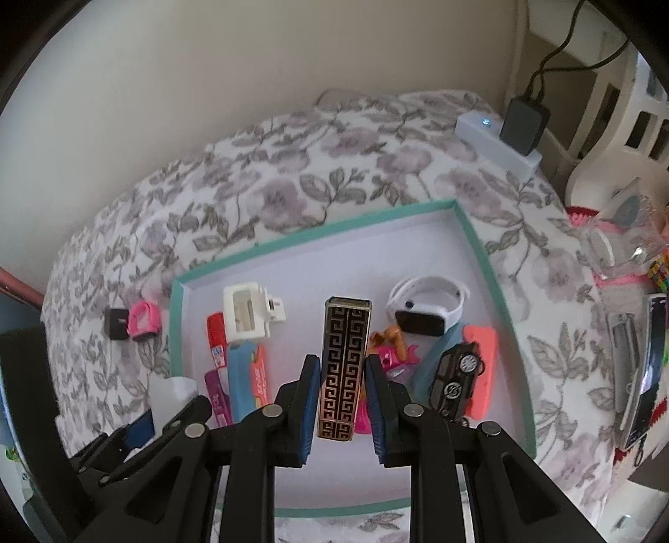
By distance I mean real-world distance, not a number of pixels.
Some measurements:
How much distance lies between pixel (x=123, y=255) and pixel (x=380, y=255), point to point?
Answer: About 0.411 m
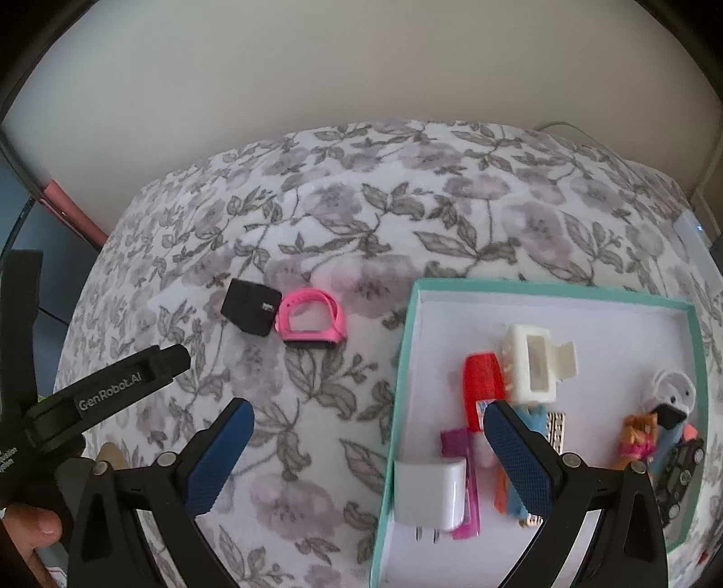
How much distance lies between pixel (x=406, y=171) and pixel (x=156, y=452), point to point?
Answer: About 0.420 m
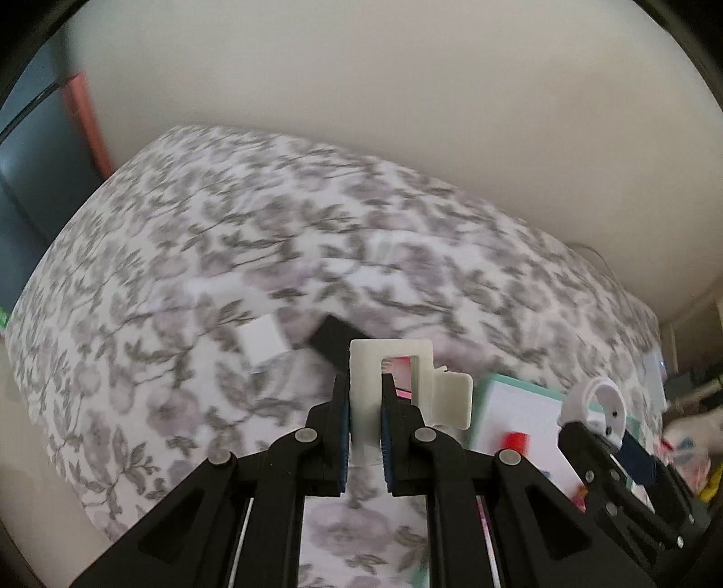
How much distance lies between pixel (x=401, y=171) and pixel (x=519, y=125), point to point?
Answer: About 0.210 m
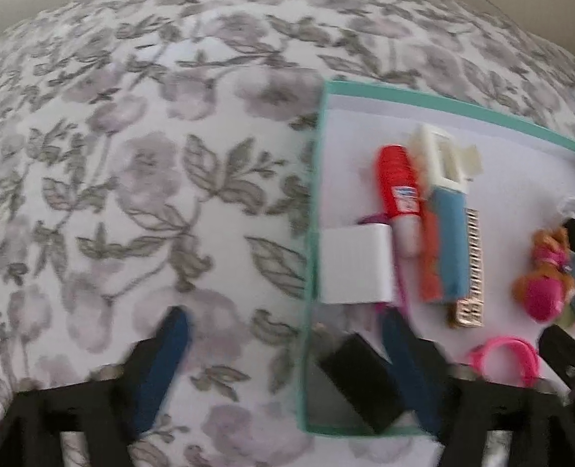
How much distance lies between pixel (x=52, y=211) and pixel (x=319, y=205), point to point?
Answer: About 0.226 m
